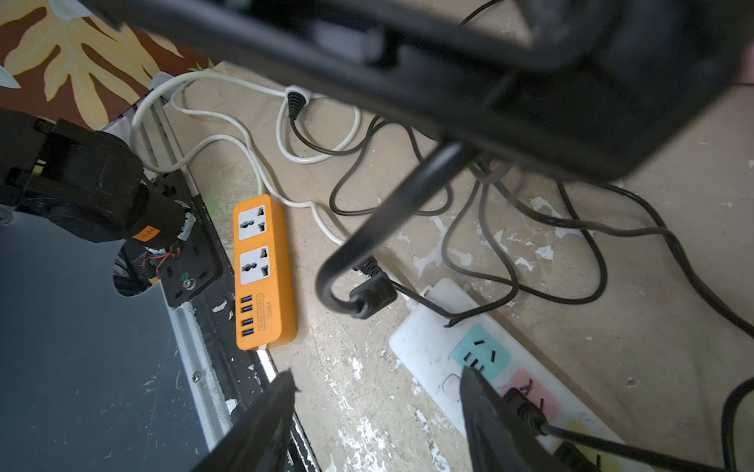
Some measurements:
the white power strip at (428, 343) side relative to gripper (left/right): right
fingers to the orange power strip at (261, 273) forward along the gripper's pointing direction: 17.0 cm
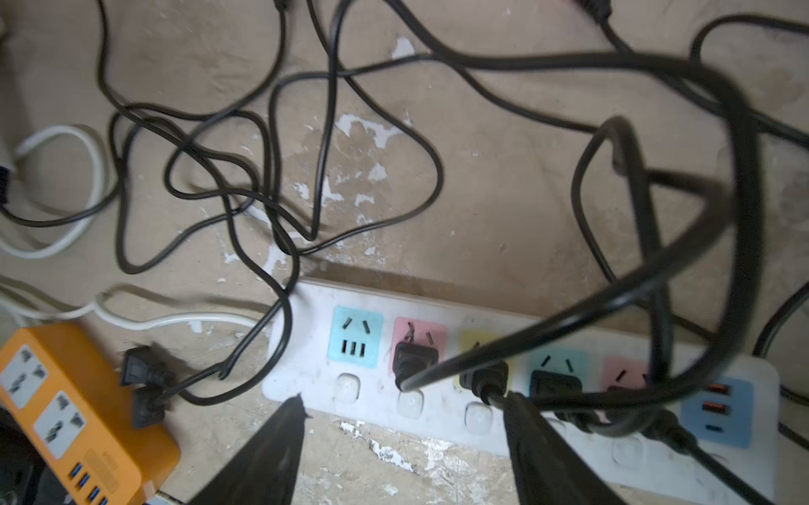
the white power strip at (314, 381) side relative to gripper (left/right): left
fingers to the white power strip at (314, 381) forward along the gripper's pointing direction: 7.0 cm
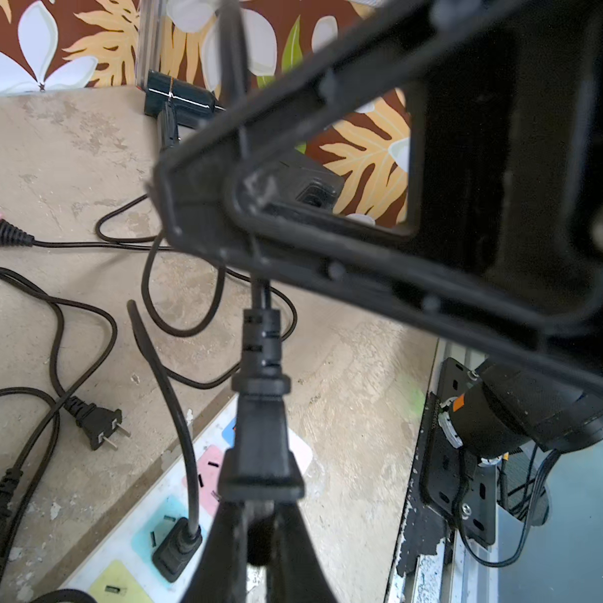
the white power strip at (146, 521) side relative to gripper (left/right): left
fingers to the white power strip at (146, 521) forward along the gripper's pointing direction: 6.4 cm
